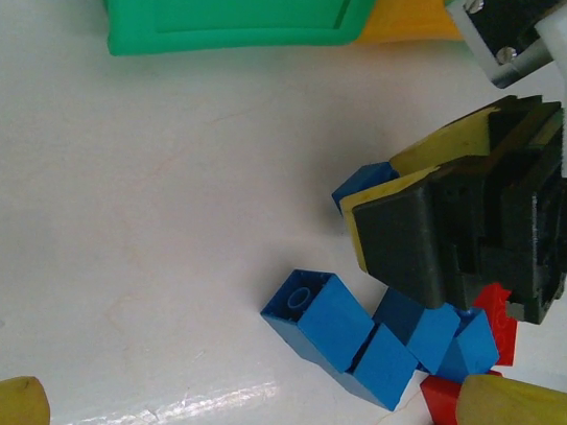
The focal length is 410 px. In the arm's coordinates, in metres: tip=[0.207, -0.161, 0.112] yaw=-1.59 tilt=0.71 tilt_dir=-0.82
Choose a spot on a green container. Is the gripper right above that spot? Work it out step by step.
Green container: at (147, 23)
Spot straight below the gripper: (133, 330)
Gap right in the picture ~ -0.006 m (as if seen from straight overhead; perspective puts the point's pixel right of the landing spot)
Gap up in the picture ~ 0.114 m
Picture right, in the arm's axes = (cos(yaw), sin(yaw)) = (cos(-1.59), sin(-1.59)) = (-0.019, -1.000)
Picture up, in the arm's axes = (-sin(yaw), cos(yaw)) = (1.000, -0.019)
Move = gap right * picture right + gap up * picture up = -0.006 * (-0.019, -1.000) + 0.114 * (1.000, -0.019) = (0.114, 0.004) m
Target = tip + move = (0.207, -0.161) + (0.114, 0.004) = (0.321, -0.157) m
Length of the move = sqrt(0.114**2 + 0.004**2) = 0.114 m
Lined up (within 0.02 m)? 0.114 >= 0.02, so no
